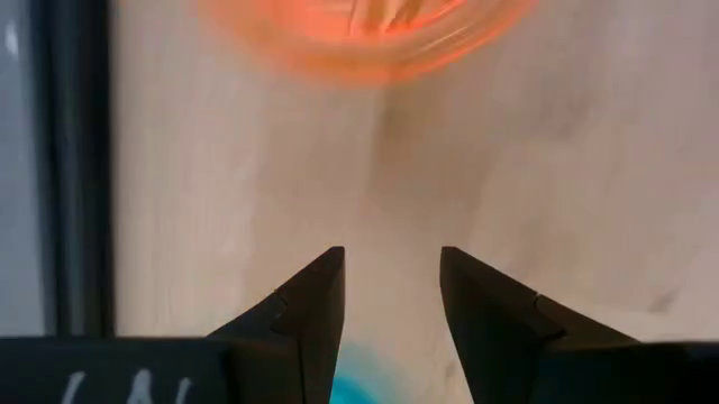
[request] Guess how far the spot at x=667, y=140 is from the lens.
(a) 28.2 centimeters
(b) 127.1 centimeters
(c) 59.9 centimeters
(d) 13.3 centimeters
[reply] (d)
[request] How far apart are the spot at x=531, y=380 and the spot at x=219, y=305 in real space, point to point?
(a) 3.2 centimeters
(b) 6.5 centimeters
(c) 13.5 centimeters
[reply] (c)
[request] I'd like the distance from the camera to the spot at x=685, y=260.
(a) 7.6 centimeters
(b) 14.2 centimeters
(c) 4.0 centimeters
(d) 2.1 centimeters
[reply] (b)
